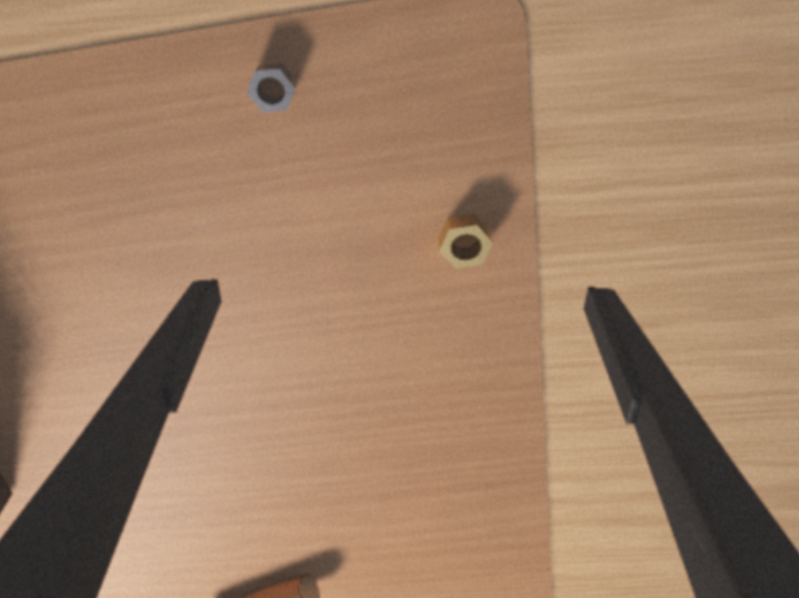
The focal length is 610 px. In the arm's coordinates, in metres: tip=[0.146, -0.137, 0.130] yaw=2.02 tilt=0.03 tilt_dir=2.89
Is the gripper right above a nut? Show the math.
Nut: at (465, 252)
Going straight down, the gripper lands at: (399, 174)
Error right in the image ≈ 0.024 m
Error up in the image ≈ -0.029 m
Image right, in the arm's axes = (cos(yaw), sin(yaw)) = (cos(2.02), sin(2.02)) = (-0.434, 0.901)
Image up, in the arm's axes = (-sin(yaw), cos(yaw)) = (-0.901, -0.434)
Move = error right · image right + error up · image up = 0.024 · (-0.434, 0.901) + (-0.029) · (-0.901, -0.434) = (0.016, 0.034) m
Goal = tip + move = (0.146, -0.137) + (0.016, 0.034) = (0.162, -0.103) m
Distance to move = √(0.016² + 0.034²) = 0.038 m
Lined up (within 0.02 m)? 0.038 ≥ 0.02, so no
